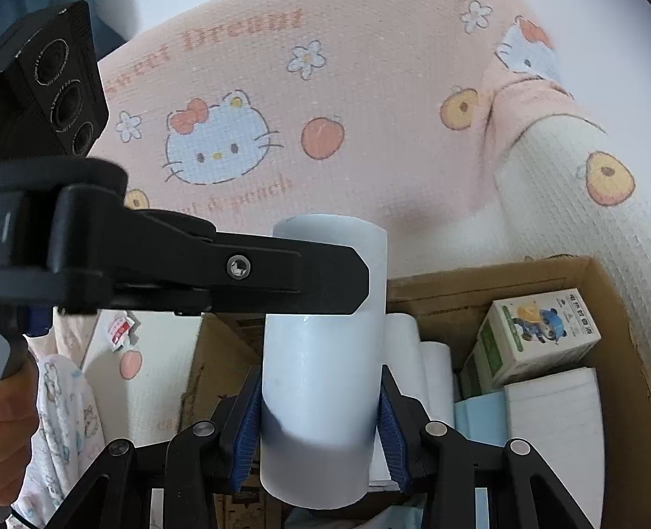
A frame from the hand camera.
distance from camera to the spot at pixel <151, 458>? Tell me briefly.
Around 5.9 centimetres.
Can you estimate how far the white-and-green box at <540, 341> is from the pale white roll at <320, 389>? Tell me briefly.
About 15.2 centimetres apart.
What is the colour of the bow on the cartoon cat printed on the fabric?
The bow is a reddish-orange colour.
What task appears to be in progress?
Moving a white cylinder into or out of a cardboard box
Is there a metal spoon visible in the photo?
No, there is no metal spoon visible in the photo.
